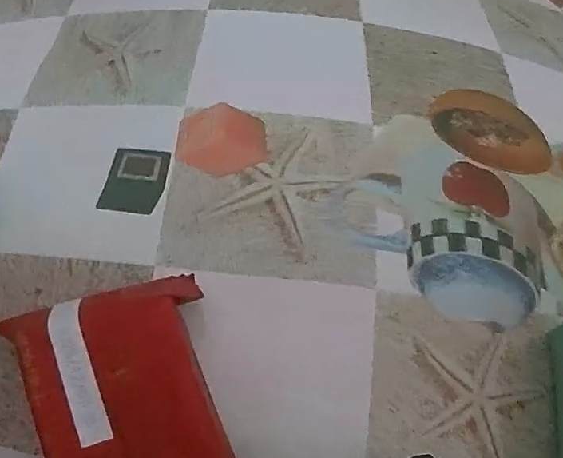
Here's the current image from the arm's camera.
pixel (255, 276) distance to camera (cm): 14.4
pixel (20, 168) depth from viewpoint (cm): 15.8
estimated depth of pixel (331, 427) (cm): 12.5
pixel (403, 282) or pixel (502, 145) in front: pixel (403, 282)
pixel (331, 427)–pixel (353, 155) distance (cm): 8.9
pixel (191, 156) range from camera (cm): 16.3
pixel (353, 155) z distance from camera (cm): 16.8
pixel (20, 168) distance from pixel (255, 276) (cm): 9.4
